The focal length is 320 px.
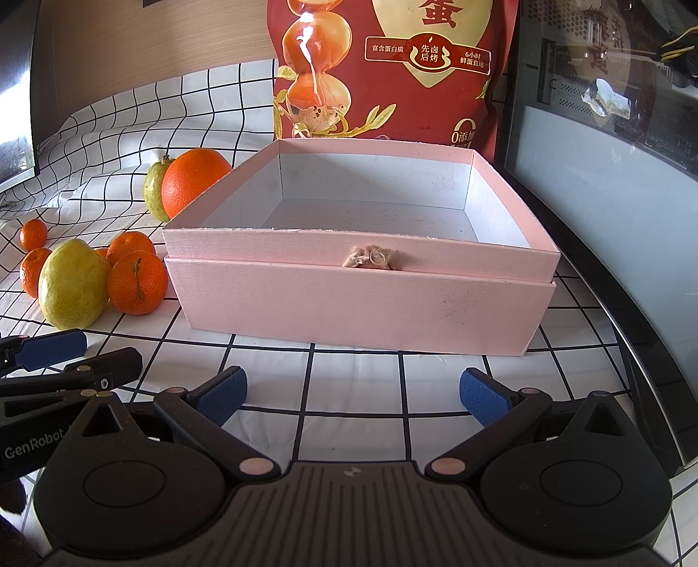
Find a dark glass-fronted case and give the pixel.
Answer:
(611, 144)

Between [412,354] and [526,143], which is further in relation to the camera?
[526,143]

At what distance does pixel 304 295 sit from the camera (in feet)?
0.505

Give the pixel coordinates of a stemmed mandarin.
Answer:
[138, 284]

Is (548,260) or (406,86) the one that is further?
(406,86)

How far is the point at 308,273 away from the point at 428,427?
0.088m

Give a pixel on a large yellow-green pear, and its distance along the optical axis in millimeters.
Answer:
[72, 286], 150 millimeters

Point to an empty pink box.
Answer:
(362,301)

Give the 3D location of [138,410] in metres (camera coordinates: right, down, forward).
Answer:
(-0.059, 0.032, 0.072)

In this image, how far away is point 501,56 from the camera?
0.225 m

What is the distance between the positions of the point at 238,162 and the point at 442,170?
0.249 m

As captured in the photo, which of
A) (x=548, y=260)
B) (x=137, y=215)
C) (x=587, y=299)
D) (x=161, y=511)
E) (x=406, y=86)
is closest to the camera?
(x=161, y=511)

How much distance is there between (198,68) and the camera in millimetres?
338

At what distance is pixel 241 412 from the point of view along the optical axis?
141 mm

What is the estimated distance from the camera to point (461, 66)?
231 millimetres

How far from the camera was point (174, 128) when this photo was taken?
0.360 m

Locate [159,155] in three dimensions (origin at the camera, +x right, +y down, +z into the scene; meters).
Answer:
(-0.251, -0.181, 0.343)

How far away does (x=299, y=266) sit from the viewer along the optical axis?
5.65 inches

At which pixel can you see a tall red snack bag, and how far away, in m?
[388, 66], 0.246 m

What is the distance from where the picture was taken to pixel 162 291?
190 mm

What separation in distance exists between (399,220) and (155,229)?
0.250 m

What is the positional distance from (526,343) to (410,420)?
0.075 metres
